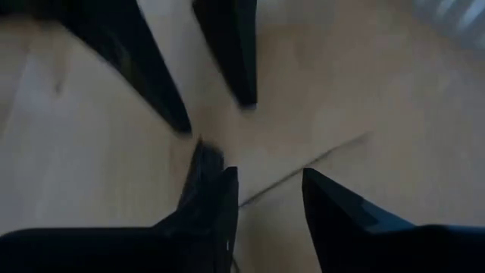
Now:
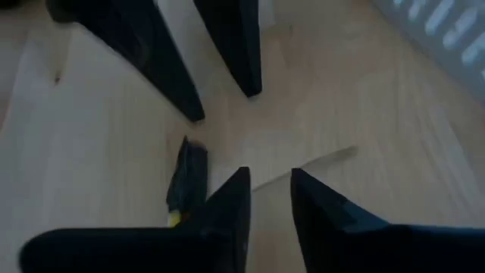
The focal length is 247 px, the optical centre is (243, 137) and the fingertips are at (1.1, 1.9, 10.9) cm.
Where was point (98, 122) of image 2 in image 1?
[99, 131]
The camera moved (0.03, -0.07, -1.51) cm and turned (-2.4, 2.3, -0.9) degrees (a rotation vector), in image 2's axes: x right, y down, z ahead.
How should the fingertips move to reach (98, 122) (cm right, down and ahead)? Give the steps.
Match in image 1: (99, 131)
Lens distortion: small
Corrected for the turn = (99, 131) rotated by (2.4, -2.3, 0.9) degrees = (85, 118)
Shift in x = 85 - 98 = -13 px
Pixels from centre = 85 - 243 = -158 px
Depth = (focal length * move right - pixels from centre * move ahead) / shift = (247 * 0.03 - (-158) * (-1.51)) / (-13) = (7.41 - 238.58) / (-13) = -231.17 / (-13) = 17.8 cm
Right of the camera = (x - centre x) * depth / focal length = (98 - 243) * 17.8 / 247 = -10.4 cm
Down from the camera = (y - centre y) * depth / focal length = (122 - 137) * 17.8 / 247 = -1.1 cm
Offset = (right, down, depth) - fingertips = (-10.4, -1.1, 17.8) - (1.1, 1.9, 10.9) = (-11.5, -3.0, 6.9) cm
Between the fingers? no
